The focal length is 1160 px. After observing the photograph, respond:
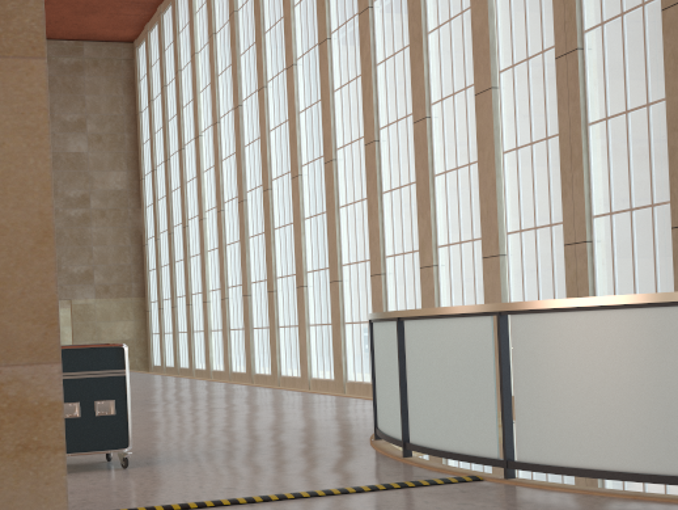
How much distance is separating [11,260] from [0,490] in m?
1.54

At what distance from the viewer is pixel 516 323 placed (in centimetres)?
1129

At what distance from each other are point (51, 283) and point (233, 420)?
13.5 m

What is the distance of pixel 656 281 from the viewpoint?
762 inches

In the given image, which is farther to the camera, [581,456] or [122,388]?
[122,388]

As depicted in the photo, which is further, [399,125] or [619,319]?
[399,125]

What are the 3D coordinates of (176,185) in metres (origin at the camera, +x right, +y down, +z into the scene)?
(-7.66, -3.23, 54.68)

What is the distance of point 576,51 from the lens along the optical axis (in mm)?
21403

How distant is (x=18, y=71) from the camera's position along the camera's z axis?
25.9 ft

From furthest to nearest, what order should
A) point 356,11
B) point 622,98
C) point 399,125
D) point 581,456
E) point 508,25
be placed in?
point 356,11
point 399,125
point 508,25
point 622,98
point 581,456

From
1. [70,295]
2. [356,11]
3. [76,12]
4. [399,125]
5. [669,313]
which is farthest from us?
[70,295]

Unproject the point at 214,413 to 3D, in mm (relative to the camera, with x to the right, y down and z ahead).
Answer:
(-2499, 3169, 22976)

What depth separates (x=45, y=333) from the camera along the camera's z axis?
25.6ft

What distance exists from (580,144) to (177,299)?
1423 inches

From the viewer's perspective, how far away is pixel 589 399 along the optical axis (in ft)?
34.4

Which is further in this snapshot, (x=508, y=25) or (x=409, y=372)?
(x=508, y=25)

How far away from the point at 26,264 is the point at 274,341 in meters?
32.2

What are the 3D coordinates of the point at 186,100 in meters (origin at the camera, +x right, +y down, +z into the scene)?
(-6.78, -6.83, 52.02)

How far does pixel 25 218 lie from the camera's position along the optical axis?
782 cm

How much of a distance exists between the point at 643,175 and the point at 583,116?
2.07 m

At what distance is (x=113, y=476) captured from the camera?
13.3m

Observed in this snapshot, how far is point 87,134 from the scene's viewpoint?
61789mm

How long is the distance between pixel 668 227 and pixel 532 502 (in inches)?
401
